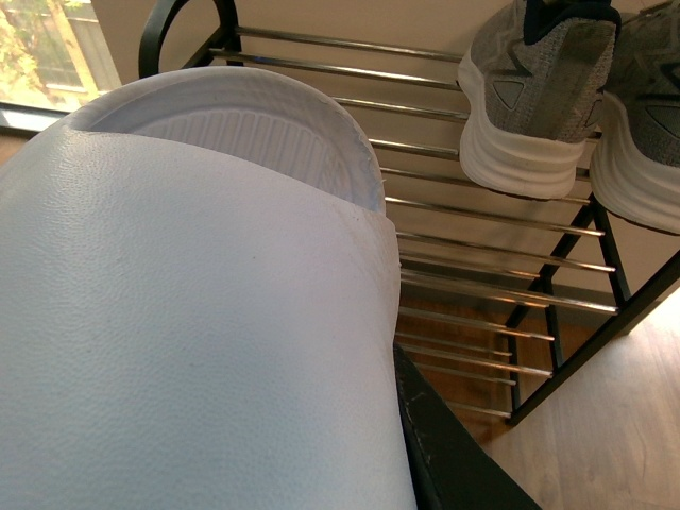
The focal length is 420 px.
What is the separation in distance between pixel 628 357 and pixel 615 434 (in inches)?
6.00

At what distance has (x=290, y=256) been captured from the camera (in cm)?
6.9

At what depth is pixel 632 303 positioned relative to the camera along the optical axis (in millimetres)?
386

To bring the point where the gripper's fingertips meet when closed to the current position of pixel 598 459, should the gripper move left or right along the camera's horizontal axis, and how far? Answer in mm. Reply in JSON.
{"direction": "right", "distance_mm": 395}

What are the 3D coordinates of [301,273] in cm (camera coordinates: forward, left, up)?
(6.9, 0.6, -0.2)

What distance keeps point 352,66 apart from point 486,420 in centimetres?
57.7

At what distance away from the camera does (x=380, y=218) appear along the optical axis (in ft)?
0.298

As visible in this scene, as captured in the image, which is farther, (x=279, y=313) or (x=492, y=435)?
(x=492, y=435)

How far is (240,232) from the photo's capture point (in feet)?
0.224

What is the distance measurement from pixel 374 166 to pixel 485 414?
0.692 m

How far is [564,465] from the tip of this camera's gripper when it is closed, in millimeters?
709

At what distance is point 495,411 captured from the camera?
2.256 feet

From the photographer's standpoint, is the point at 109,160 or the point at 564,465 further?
the point at 564,465

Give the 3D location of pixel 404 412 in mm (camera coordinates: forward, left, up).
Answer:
(71, -11, -26)

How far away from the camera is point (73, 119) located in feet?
0.271

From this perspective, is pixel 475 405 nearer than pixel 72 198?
No

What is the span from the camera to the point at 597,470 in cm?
64.4

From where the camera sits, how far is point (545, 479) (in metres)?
0.635

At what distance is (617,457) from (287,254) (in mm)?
799

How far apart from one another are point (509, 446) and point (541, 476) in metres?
0.058

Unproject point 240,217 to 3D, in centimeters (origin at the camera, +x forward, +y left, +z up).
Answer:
(7.0, 1.6, 0.7)

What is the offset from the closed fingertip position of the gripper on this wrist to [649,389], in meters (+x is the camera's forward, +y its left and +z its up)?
(0.624, -0.527, -0.201)

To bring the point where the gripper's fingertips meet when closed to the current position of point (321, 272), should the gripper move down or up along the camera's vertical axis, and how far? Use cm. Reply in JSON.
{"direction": "up", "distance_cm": 2.0}

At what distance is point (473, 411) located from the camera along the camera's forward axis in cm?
70.0

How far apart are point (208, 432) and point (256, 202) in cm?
3.7
